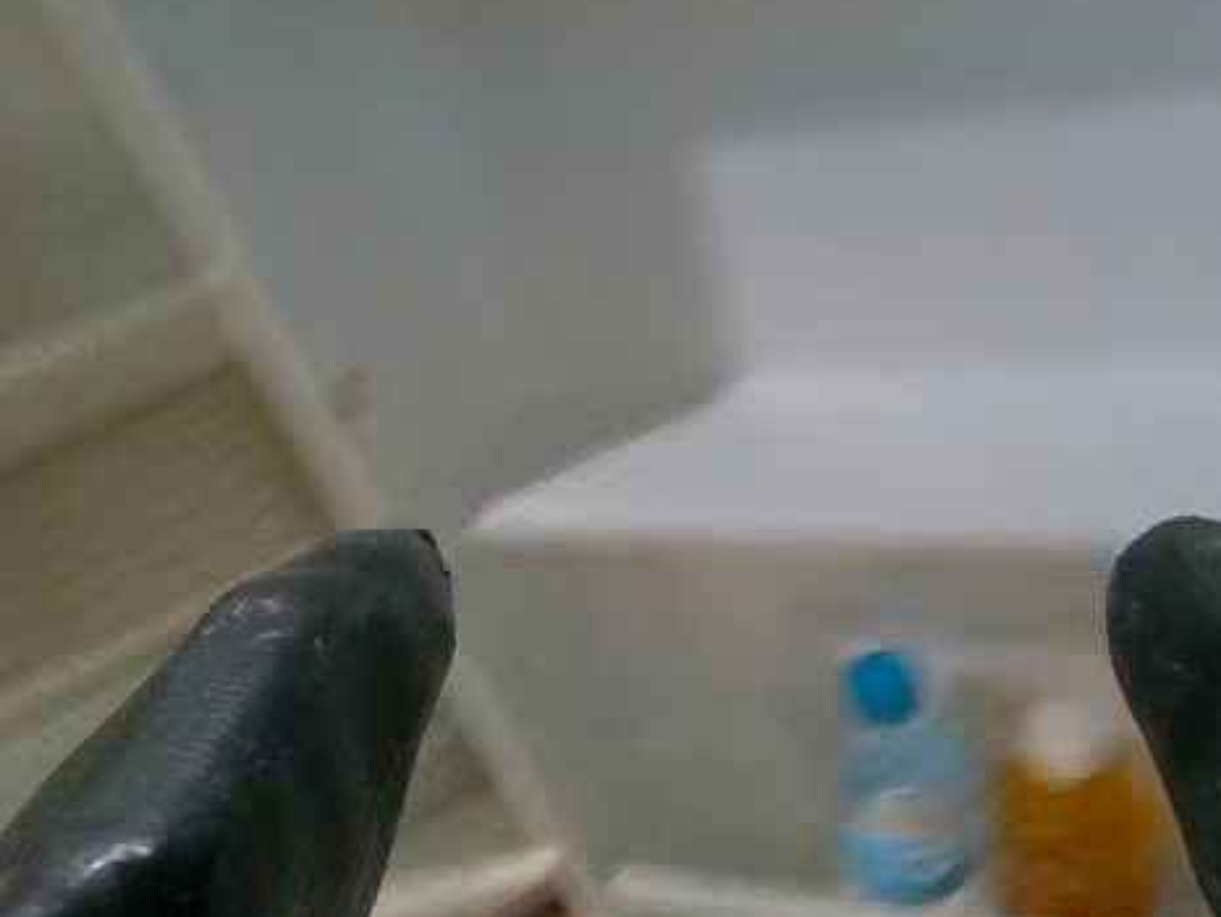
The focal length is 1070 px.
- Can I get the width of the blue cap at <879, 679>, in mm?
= 30
